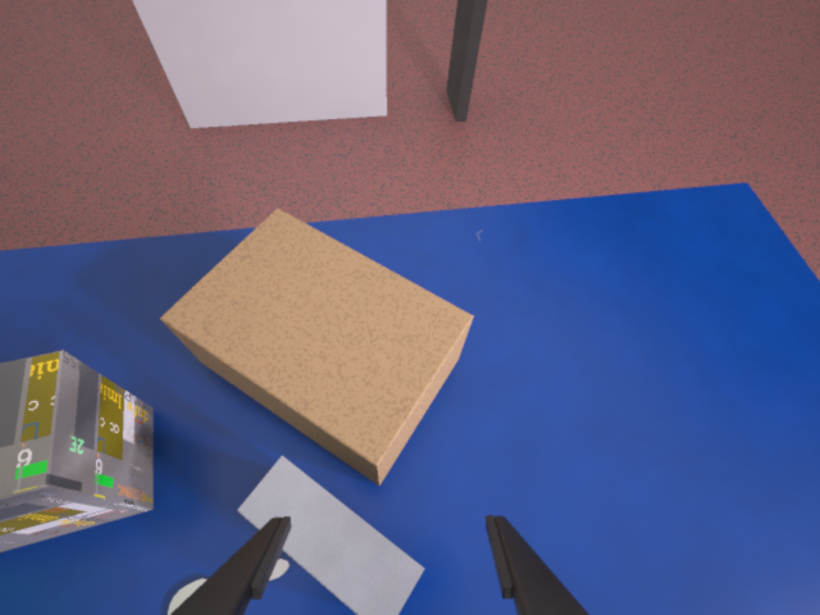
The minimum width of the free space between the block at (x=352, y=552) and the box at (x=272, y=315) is 2 centimeters.
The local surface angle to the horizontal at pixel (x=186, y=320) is 0°.
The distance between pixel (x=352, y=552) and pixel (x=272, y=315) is 12 centimeters.
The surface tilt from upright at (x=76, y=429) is 0°.
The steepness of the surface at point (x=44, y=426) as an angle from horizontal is 0°.
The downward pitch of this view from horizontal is 60°.
